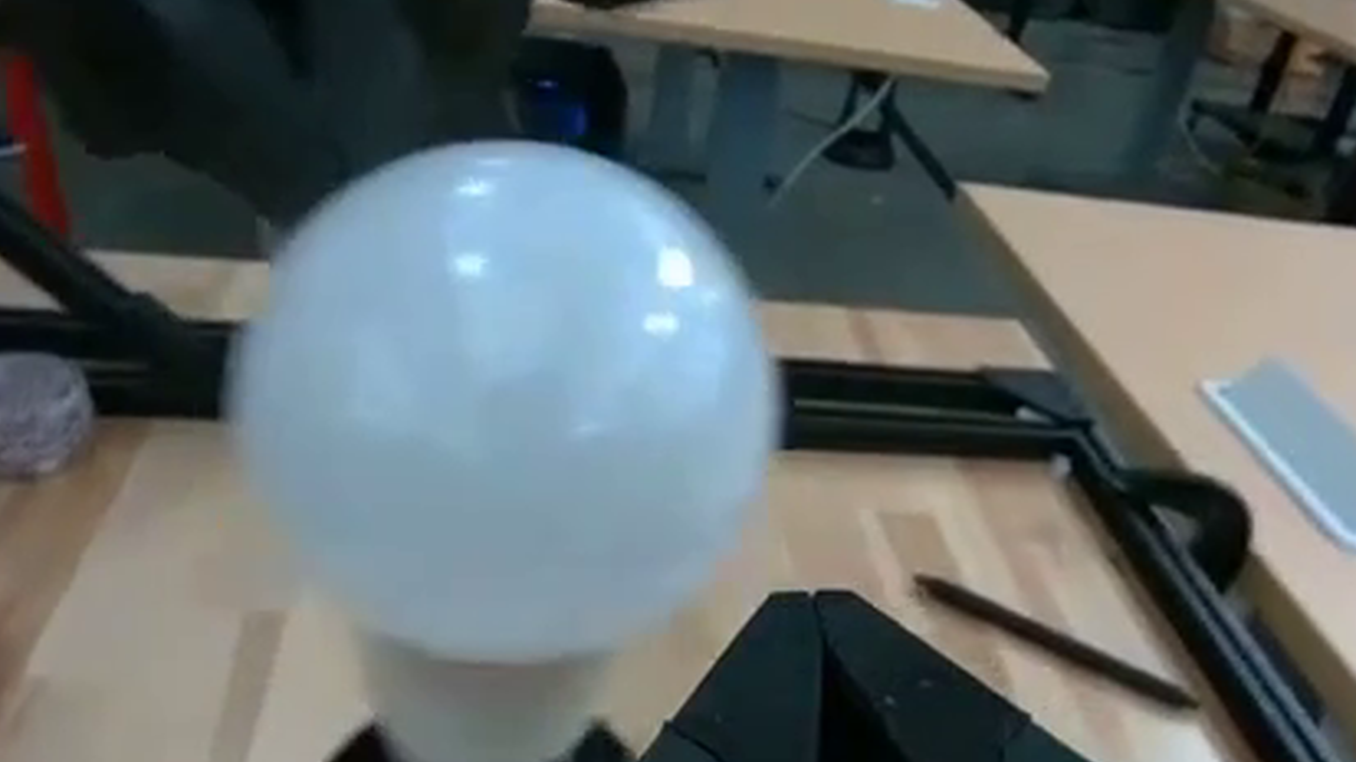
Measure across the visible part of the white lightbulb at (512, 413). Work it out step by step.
Physical span ≈ 5.4 cm
Opposite edges: (378, 169), (633, 632)
Span in the image = √((633 − 378)² + (632 − 169)²) = 529 px
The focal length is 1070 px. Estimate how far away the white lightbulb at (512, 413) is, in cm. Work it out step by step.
Depth = focal length × physical span / span in the image = 1070 × 5.4 / 529 = 10.9 cm
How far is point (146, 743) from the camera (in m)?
0.388
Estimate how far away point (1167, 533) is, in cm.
57.6
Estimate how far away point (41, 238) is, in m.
0.491
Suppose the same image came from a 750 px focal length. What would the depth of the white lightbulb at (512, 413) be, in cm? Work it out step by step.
Depth = focal length × physical span / span in the image = 750 × 5.4 / 529 = 7.7 cm
